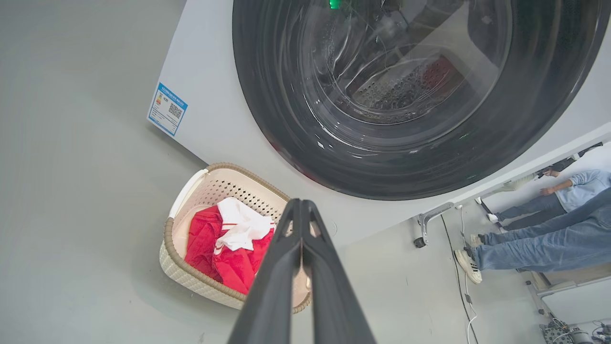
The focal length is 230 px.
Question: So how far away from us is the spot at pixel (418, 315) in this picture? Use cm. Use a full sentence.
Answer: Seen from the camera, the spot at pixel (418, 315) lies at a depth of 88.0 cm.

Question: Measure the spot at pixel (525, 64) to the spot at pixel (555, 45), straight line. Use cm. Reply in plain English.
Answer: Straight-line distance, the spot at pixel (525, 64) to the spot at pixel (555, 45): 3.1 cm.

Question: Who is nearer to the camera, the spot at pixel (98, 314) or the spot at pixel (525, 64)? Use a full sentence.
Answer: Looking at the spot at pixel (98, 314) and the spot at pixel (525, 64), the camera sits closer to the spot at pixel (525, 64).

